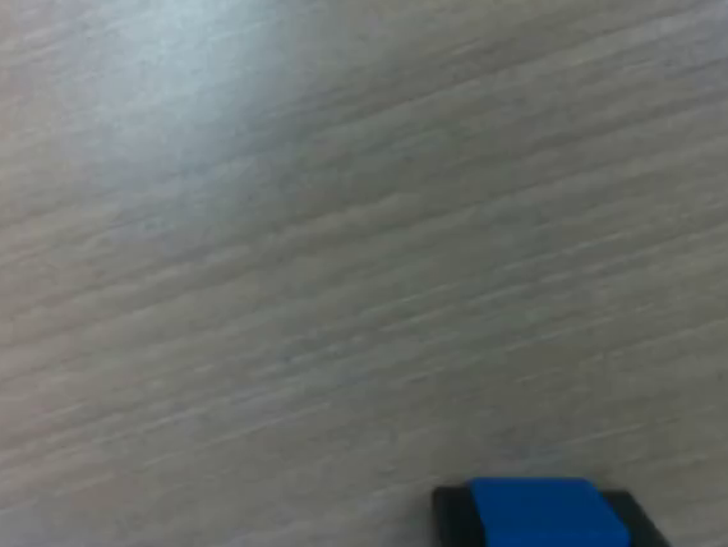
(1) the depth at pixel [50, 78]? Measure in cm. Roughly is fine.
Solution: About 16 centimeters
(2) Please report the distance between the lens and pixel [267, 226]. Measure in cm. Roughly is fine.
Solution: About 16 centimeters
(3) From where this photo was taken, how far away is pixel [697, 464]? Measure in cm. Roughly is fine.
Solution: About 16 centimeters
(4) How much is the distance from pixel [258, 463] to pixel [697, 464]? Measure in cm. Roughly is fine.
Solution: About 9 centimeters
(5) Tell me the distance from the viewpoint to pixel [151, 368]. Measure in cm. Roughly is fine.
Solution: About 17 centimeters
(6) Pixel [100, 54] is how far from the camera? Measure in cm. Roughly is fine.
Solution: About 16 centimeters
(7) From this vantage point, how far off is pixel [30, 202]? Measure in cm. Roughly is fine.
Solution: About 17 centimeters
